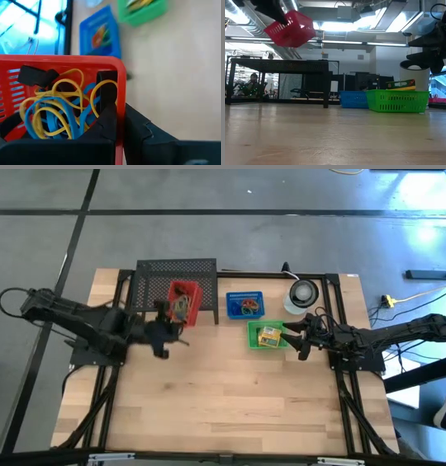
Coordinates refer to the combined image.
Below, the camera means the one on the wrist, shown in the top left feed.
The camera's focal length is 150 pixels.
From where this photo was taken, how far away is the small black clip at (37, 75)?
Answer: 15.4 centimeters
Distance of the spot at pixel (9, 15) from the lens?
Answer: 331.9 centimeters
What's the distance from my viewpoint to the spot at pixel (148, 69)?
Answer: 35.6 centimeters
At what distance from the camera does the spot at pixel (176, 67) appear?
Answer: 32.2 centimeters
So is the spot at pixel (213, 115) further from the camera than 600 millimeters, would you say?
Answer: No
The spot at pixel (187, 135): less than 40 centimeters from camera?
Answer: Yes
